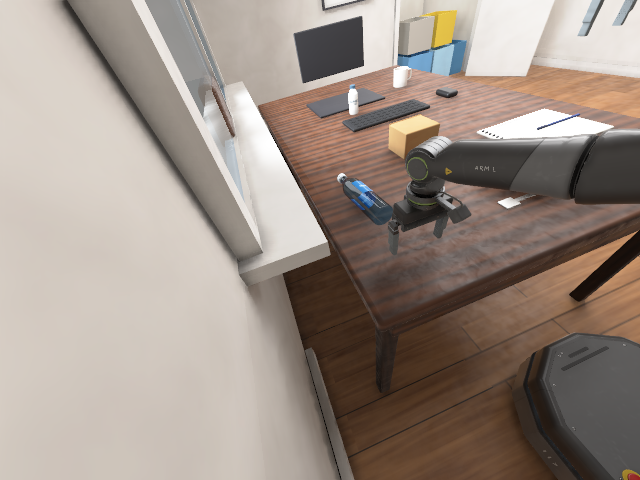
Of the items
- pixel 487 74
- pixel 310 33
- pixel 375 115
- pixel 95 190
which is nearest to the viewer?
pixel 95 190

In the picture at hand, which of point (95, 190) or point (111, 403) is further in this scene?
point (95, 190)

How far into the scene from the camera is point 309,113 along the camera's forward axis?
147.3 cm

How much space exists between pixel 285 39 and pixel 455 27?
3.025 meters

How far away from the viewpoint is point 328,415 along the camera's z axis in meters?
0.959

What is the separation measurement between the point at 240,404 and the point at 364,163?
866mm

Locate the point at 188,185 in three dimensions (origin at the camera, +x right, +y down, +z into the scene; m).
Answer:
(-0.239, -0.099, 0.428)

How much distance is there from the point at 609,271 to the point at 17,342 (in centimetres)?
166.8

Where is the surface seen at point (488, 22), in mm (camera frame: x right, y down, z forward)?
(2360, -3046, 3300)

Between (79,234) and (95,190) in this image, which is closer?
(79,234)

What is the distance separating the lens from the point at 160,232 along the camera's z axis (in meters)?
0.277

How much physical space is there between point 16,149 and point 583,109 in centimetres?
154.9

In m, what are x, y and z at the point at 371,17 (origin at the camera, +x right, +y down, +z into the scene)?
(0.680, -2.938, 3.112)

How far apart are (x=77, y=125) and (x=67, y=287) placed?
0.153 meters

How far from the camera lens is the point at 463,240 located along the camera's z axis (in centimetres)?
59.8

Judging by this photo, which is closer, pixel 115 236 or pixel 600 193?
pixel 115 236

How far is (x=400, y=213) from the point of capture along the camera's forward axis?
47.5 cm

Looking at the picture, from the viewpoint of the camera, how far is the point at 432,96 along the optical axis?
4.325ft

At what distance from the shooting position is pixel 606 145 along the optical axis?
23.0 centimetres

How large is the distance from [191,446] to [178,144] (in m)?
0.385

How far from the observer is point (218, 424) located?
0.825 feet

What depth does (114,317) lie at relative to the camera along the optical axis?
0.566ft

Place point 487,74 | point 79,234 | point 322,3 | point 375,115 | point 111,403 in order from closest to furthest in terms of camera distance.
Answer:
point 111,403 < point 79,234 < point 375,115 < point 322,3 < point 487,74
